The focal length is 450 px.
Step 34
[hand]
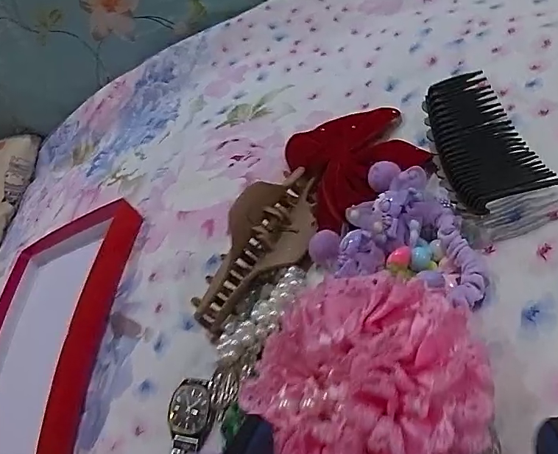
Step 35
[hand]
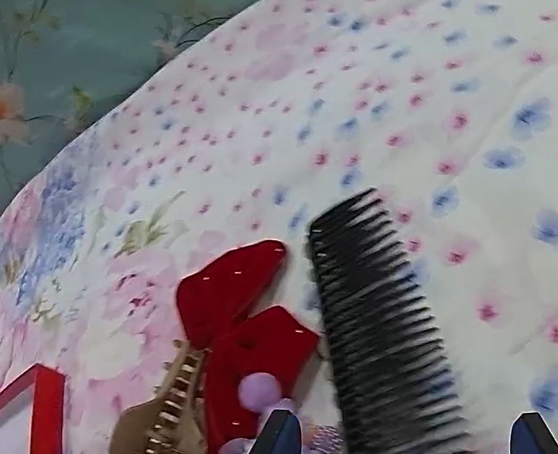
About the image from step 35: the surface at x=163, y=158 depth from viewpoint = 0.397 m
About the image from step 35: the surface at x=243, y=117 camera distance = 0.361 m
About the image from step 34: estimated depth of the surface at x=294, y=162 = 0.315 m
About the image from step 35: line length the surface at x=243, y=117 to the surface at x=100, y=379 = 0.223 m
